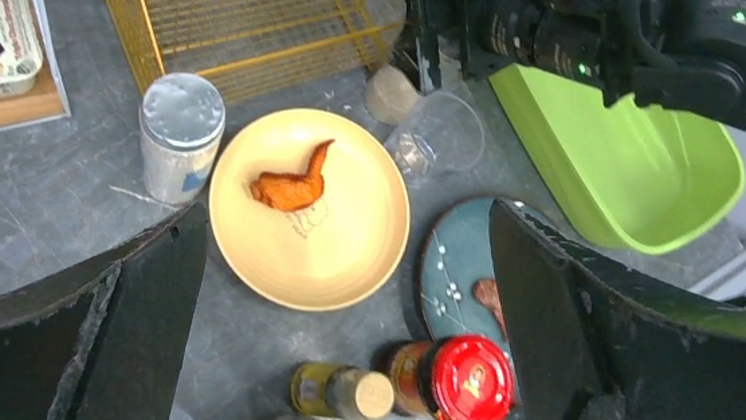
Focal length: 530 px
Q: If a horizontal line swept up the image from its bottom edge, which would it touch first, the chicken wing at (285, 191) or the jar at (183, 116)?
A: The chicken wing.
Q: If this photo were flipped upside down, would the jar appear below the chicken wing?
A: Yes.
